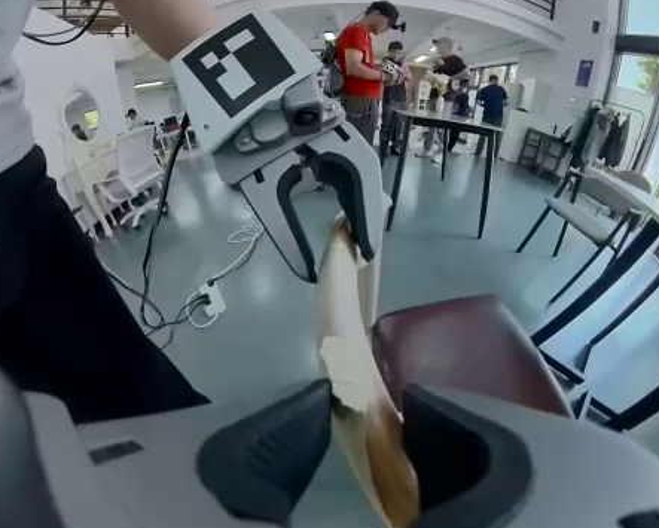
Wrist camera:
How far from the camera would you say the spot at (430,287) is? -> Looks like 1.119 metres.
How far from the camera would you say the spot at (451,269) is? -> Looks like 1.203 metres.
How far from the camera would you say the spot at (307,356) is? -> Looks like 0.903 metres.
